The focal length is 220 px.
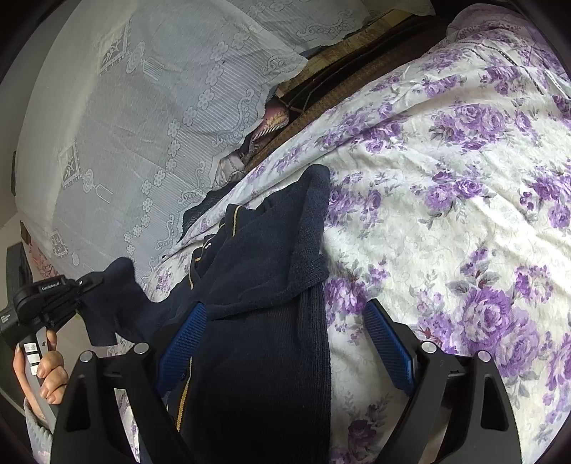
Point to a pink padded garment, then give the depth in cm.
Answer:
(264,131), 49.3 cm

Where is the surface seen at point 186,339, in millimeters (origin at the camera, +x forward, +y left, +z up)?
(84, 46, -44)

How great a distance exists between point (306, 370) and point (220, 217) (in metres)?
0.321

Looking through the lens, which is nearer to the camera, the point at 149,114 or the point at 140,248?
the point at 149,114

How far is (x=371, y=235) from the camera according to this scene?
0.478ft

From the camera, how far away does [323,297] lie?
149 millimetres

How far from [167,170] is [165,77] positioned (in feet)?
0.897

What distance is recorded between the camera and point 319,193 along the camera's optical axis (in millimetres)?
196

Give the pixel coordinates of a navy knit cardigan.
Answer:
[264,322]

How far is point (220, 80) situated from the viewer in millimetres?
389

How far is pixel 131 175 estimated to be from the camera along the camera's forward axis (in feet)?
1.799

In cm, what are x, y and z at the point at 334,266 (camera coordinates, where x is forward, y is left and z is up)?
(15.7, -3.4, -1.8)

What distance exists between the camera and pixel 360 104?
8.45 inches

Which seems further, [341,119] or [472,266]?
[341,119]

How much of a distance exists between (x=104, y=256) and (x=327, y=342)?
1.007m

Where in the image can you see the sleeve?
(121, 290)

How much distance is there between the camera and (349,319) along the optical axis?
123 mm

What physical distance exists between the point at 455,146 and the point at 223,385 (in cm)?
24.2

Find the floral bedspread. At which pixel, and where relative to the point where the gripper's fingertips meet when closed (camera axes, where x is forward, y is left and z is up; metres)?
(446,221), offset (-0.026, -0.090, 0.048)

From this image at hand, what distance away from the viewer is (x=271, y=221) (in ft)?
0.749

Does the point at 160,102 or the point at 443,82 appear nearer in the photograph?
the point at 443,82
